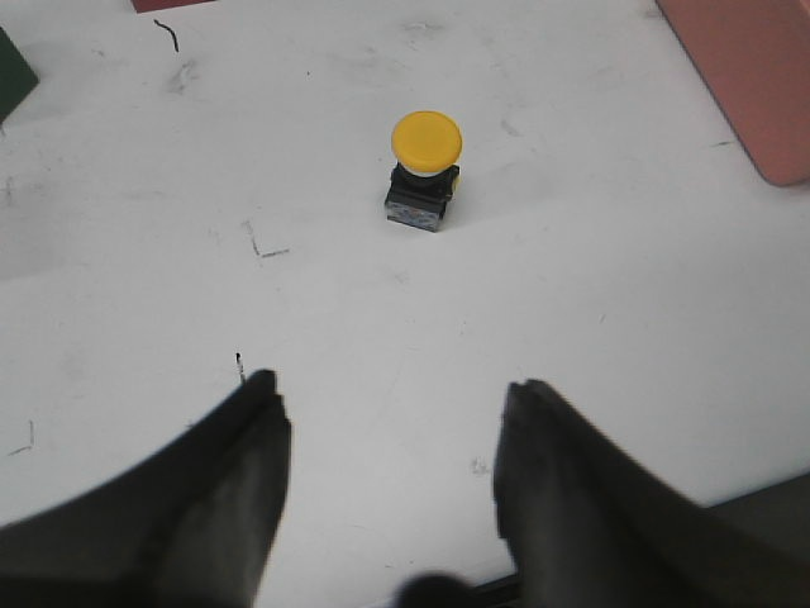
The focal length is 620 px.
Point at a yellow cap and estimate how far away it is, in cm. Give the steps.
Position in the image: (425, 139)
Opposite edges: (392, 141), (461, 141)
Size in the image = 461 − 392 = 69 px
Actual size ≈ 3.6 cm
Distance = focal length × actual size / size in the image = 620 × 3.6 / 69 = 32.3 cm
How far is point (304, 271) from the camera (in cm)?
37.6
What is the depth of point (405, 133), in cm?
32.9
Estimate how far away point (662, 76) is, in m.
0.447
